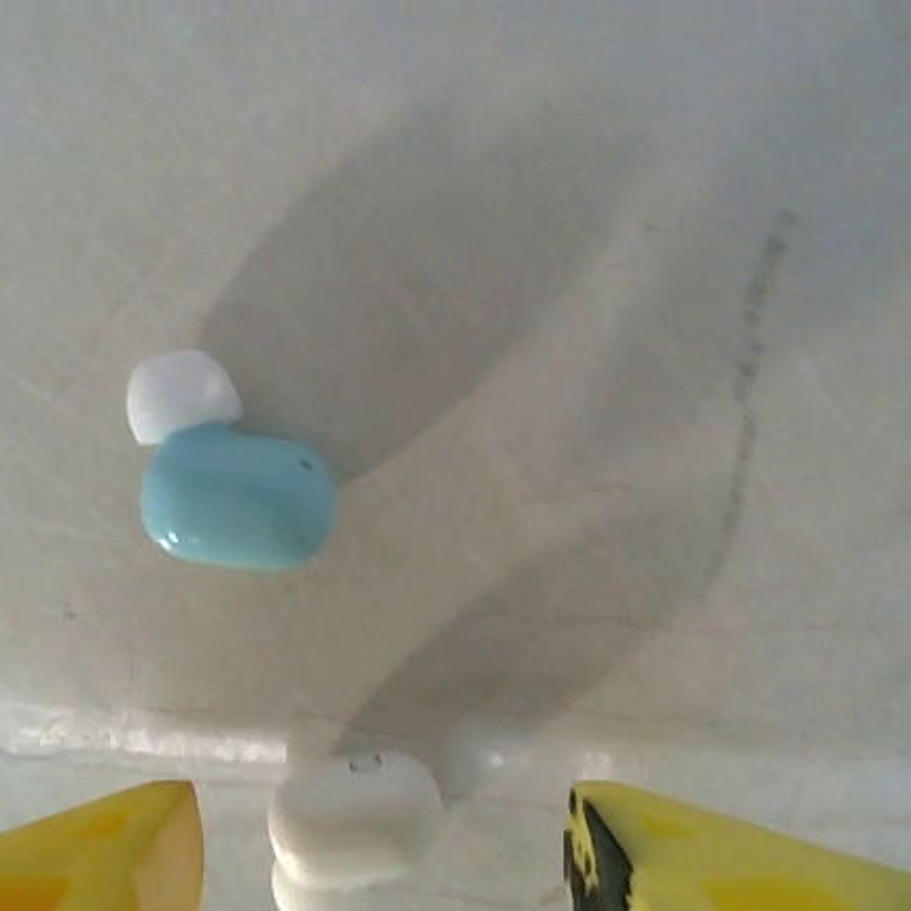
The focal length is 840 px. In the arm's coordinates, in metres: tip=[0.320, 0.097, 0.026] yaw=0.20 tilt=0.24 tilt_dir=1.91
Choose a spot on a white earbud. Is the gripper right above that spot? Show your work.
White earbud: pixel (179, 390)
Going straight down, the gripper lands at: (385, 768)
Offset right in the image ≈ -0.022 m
Offset up in the image ≈ 0.048 m
Image right, in the arm's axes = (cos(yaw), sin(yaw)) = (cos(0.20), sin(0.20)) = (0.980, 0.199)
Image up, in the arm's axes = (-sin(yaw), cos(yaw)) = (-0.199, 0.980)
Move = offset right * image right + offset up * image up = -0.022 * (0.980, 0.199) + 0.048 * (-0.199, 0.980) = (-0.031, 0.043) m
New position = tip + move = (0.320, 0.097) + (-0.031, 0.043) = (0.289, 0.140) m
Distance to move = sqrt((-0.031)^2 + 0.043^2) = 0.053 m
Lined up (within 0.02 m)? 0.053 >= 0.02, so no
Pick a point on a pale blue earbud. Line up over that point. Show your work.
Pale blue earbud: pixel (231, 498)
Going straight down, the gripper lands at: (385, 768)
Offset right in the image ≈ -0.015 m
Offset up in the image ≈ 0.037 m
Image right, in the arm's axes = (cos(yaw), sin(yaw)) = (cos(0.20), sin(0.20)) = (0.980, 0.199)
Image up, in the arm's axes = (-sin(yaw), cos(yaw)) = (-0.199, 0.980)
Move = offset right * image right + offset up * image up = -0.015 * (0.980, 0.199) + 0.037 * (-0.199, 0.980) = (-0.022, 0.033) m
New position = tip + move = (0.320, 0.097) + (-0.022, 0.033) = (0.298, 0.130) m
Distance to move = sqrt((-0.022)^2 + 0.033^2) = 0.040 m
Lined up to begin with (within 0.02 m)? 0.040 >= 0.02, so no
